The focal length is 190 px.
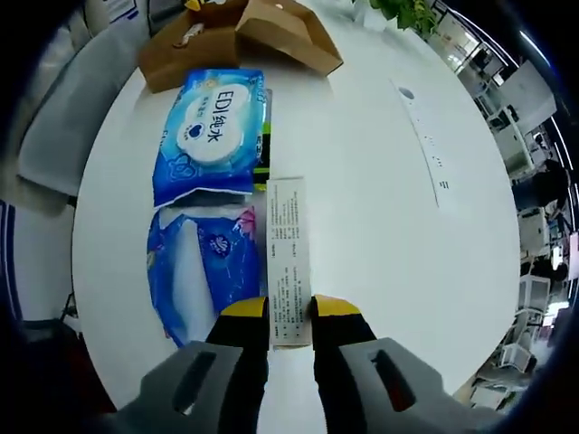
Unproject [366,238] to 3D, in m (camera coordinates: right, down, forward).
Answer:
(0.084, 0.027, 0.197)

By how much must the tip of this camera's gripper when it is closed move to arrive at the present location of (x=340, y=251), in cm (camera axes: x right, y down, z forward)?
(4.1, -1.6, 6.2)

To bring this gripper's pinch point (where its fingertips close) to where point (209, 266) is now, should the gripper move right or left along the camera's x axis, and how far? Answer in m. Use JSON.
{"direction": "left", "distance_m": 0.067}

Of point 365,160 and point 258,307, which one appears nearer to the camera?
point 258,307

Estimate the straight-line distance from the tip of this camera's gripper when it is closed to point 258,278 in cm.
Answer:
3.6

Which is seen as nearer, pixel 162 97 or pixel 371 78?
pixel 162 97

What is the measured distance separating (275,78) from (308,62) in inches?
2.23

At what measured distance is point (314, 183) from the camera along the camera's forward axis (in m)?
0.203

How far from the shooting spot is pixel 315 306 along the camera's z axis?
3.80 inches

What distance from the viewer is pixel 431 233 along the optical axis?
0.694 ft

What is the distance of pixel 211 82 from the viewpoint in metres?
0.180

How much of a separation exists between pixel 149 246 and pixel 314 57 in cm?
29.7

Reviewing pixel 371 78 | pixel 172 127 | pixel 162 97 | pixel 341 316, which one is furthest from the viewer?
pixel 371 78

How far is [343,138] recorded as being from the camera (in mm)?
224

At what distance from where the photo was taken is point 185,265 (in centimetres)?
11.6

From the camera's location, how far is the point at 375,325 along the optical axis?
174 millimetres

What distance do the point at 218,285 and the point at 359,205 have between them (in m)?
0.165

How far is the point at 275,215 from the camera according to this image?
0.404 ft

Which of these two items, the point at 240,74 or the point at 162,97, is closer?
the point at 240,74

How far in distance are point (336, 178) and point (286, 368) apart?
0.716 feet

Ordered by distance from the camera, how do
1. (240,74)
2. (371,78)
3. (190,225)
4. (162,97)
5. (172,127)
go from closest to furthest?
(190,225) < (172,127) < (240,74) < (162,97) < (371,78)

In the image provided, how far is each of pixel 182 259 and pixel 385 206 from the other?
21.7 centimetres

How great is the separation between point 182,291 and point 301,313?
82mm

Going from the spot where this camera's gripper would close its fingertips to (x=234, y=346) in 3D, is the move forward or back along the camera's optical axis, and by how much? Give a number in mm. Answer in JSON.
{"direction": "back", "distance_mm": 68}

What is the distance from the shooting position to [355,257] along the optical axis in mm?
190

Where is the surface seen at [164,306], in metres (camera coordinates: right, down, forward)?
(-0.089, 0.065, 0.101)

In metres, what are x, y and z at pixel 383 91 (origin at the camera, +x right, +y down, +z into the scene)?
(0.172, -0.226, 0.270)
